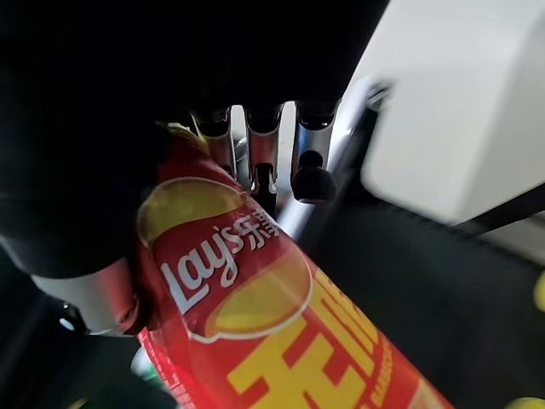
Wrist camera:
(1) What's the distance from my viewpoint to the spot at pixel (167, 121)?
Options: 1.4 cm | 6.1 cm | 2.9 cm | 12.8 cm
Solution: 6.1 cm
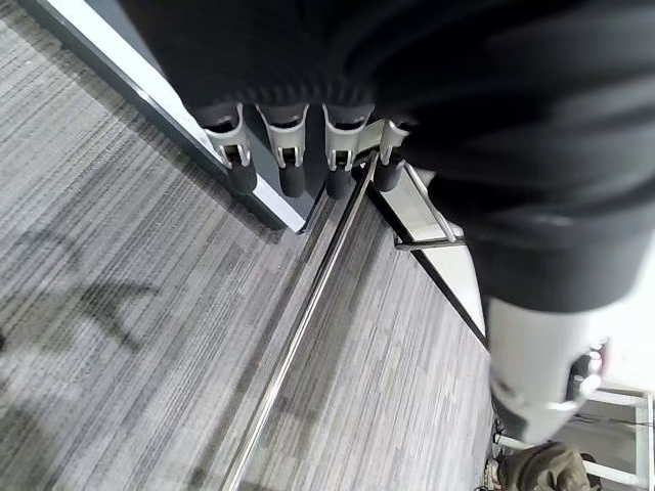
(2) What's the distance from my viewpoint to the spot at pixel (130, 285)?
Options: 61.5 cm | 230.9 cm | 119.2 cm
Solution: 61.5 cm
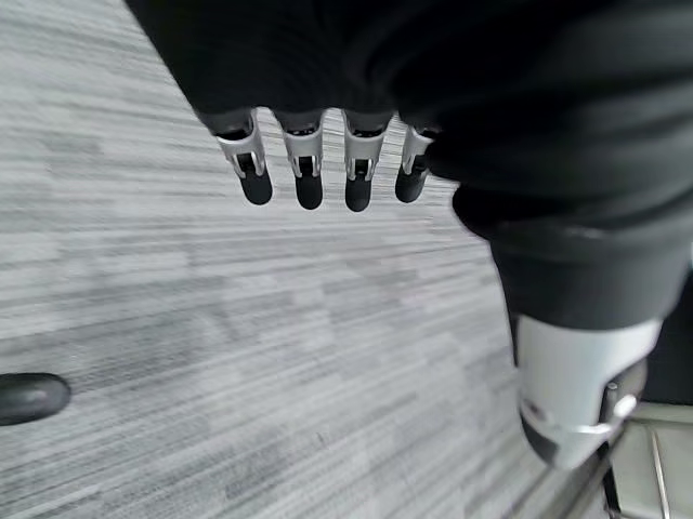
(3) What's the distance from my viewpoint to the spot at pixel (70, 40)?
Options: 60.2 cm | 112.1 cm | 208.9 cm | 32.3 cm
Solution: 60.2 cm
